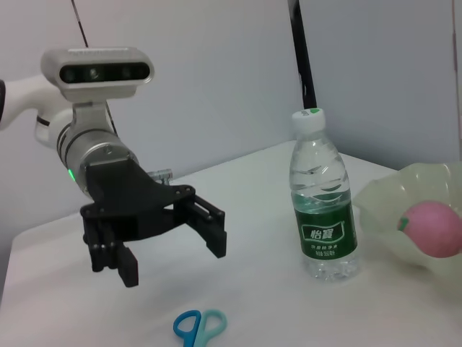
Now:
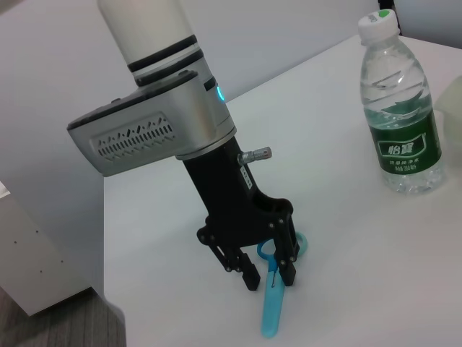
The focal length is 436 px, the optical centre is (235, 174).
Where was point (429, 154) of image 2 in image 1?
[347, 242]
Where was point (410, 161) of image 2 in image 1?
[329, 247]
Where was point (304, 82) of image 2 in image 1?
[236, 175]
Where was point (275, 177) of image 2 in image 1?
[199, 257]
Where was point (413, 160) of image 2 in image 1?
[332, 246]
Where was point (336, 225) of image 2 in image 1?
[256, 306]
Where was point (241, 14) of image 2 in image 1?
[184, 106]
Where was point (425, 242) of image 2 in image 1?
[341, 326]
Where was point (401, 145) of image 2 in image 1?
[322, 230]
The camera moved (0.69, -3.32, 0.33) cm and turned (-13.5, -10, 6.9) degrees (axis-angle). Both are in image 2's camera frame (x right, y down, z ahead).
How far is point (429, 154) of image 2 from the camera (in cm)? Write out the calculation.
Same point in image 1: (347, 242)
Lens distortion: small
Corrected for the turn = (347, 242) rotated by (13.5, 10, -6.9) degrees = (434, 120)
Disparity in y = 120 - 154 = -34 px
Pixels from centre = 120 - 174 = -54 px
Depth = (focal length * move down - pixels from centre * move ahead) / disparity = (436 * (-3.32) - (-54) * 0.33) / (-34) = (-1447.52 - (-17.82)) / (-34) = -1429.7 / (-34) = 42.1 cm
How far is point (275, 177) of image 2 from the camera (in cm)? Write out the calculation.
Same point in image 1: (199, 257)
Lens distortion: small
Corrected for the turn = (199, 257) rotated by (13.5, 10, -6.9) degrees = (279, 152)
Disparity in y = 152 - 177 = -25 px
Pixels from centre = 152 - 174 = -22 px
Depth = (focal length * move down - pixels from centre * move ahead) / disparity = (436 * (-3.32) - (-22) * 0.33) / (-25) = (-1447.52 - (-7.26)) / (-25) = -1440.26 / (-25) = 57.6 cm
